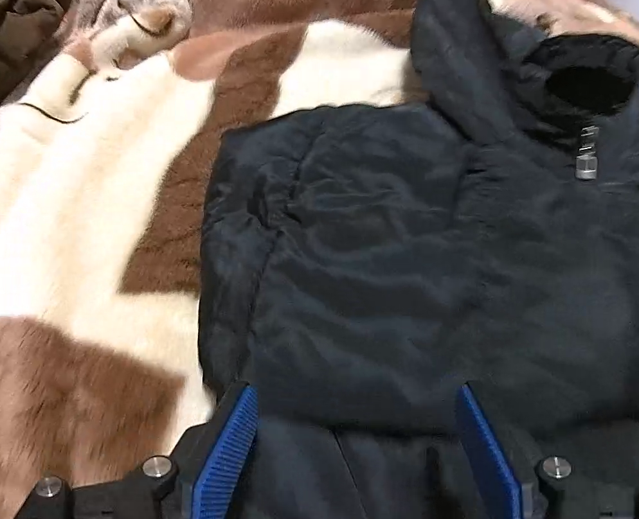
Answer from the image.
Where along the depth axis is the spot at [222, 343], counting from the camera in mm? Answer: 157 millimeters, roughly.
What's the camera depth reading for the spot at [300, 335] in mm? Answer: 152 millimeters from the camera.
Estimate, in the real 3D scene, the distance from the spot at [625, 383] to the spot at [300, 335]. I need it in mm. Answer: It comes to 151 millimeters.
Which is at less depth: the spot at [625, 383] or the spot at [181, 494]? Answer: The spot at [181, 494] is closer.
